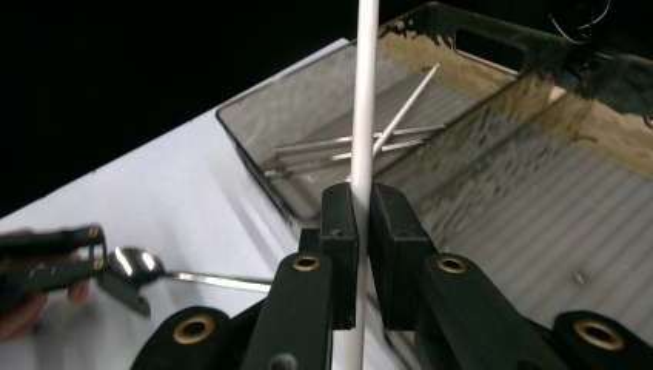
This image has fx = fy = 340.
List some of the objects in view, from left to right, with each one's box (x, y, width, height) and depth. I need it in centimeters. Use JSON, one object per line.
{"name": "clear plastic bin", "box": [217, 3, 351, 224], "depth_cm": 35.1}
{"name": "clear plastic bin", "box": [376, 56, 277, 288], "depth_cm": 25.3}

